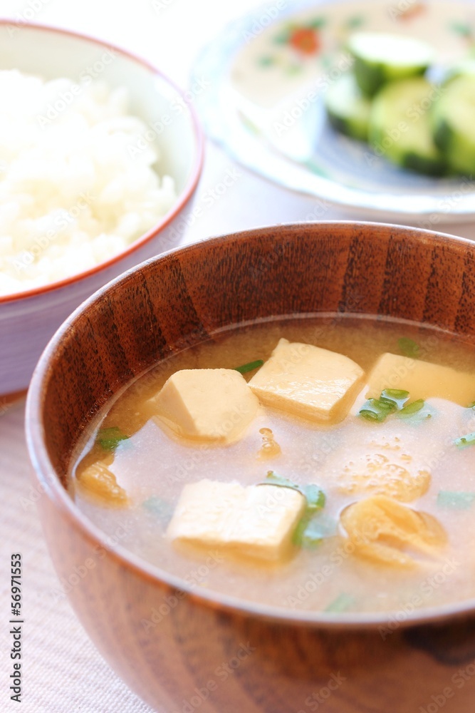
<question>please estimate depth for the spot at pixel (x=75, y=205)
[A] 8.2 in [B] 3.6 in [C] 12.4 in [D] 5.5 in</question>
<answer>C</answer>
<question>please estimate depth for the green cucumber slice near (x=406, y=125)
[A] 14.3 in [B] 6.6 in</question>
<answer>A</answer>
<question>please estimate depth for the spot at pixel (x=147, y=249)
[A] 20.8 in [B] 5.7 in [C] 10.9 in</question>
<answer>C</answer>
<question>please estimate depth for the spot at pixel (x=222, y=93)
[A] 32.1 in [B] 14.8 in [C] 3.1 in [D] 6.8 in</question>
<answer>B</answer>
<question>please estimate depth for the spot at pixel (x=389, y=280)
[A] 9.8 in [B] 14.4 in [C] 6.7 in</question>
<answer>A</answer>
